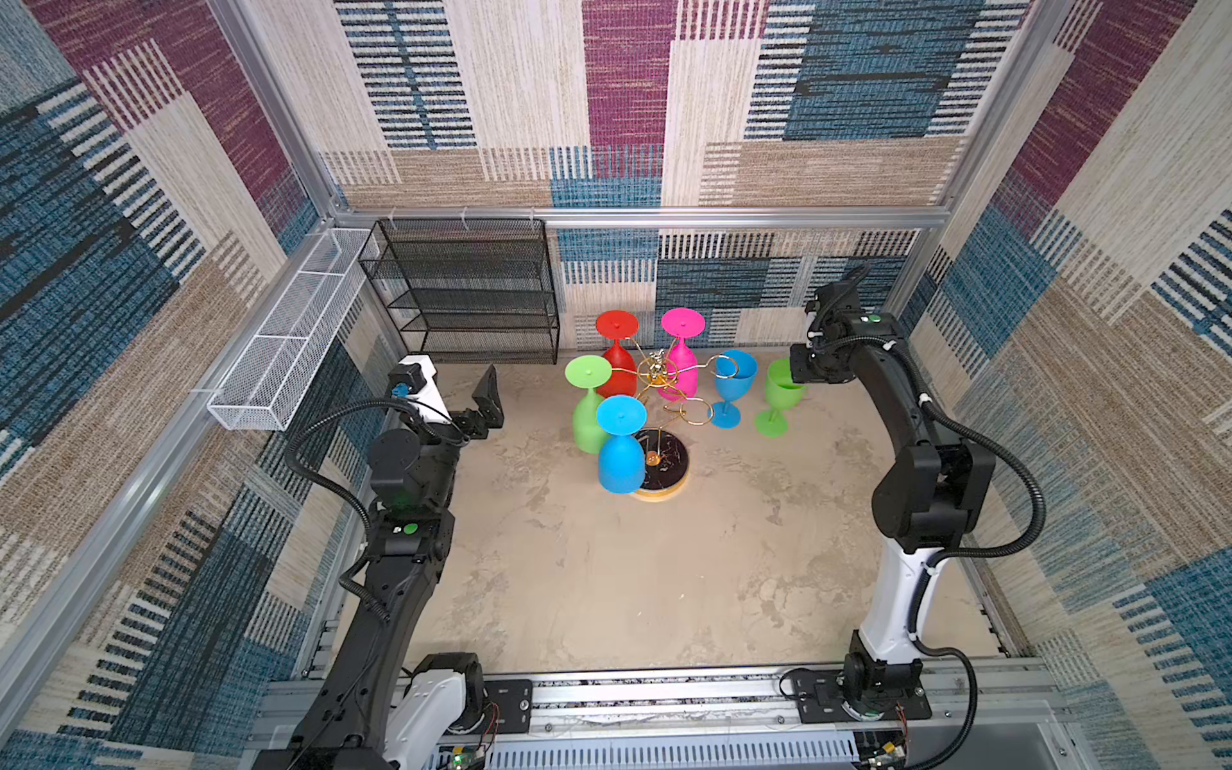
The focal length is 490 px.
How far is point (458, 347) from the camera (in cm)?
124.0
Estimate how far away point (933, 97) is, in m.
0.82
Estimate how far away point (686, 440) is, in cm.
107.5
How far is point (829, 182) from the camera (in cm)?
93.2
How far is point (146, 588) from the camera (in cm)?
58.0
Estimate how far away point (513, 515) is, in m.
0.96
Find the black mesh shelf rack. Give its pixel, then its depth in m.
(470, 291), 1.118 m
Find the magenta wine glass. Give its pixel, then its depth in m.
(681, 323), 0.851 m
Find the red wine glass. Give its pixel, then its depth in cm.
(617, 325), 84.9 cm
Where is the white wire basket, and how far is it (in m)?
(257, 397), 0.702 m
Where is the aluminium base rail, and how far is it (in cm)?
(654, 718), 74.2 cm
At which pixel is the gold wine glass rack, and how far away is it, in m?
(665, 453), 1.030 m
